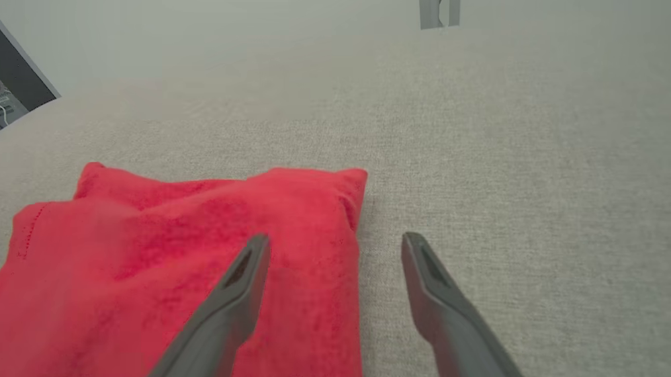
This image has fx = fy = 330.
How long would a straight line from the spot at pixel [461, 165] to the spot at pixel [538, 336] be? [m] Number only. 0.089
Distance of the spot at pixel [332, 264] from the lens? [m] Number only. 0.119
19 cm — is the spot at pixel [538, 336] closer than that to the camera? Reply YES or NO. YES
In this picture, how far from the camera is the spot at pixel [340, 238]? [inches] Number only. 4.9
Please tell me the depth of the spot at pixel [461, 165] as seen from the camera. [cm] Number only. 17.1
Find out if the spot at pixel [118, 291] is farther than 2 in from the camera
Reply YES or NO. YES
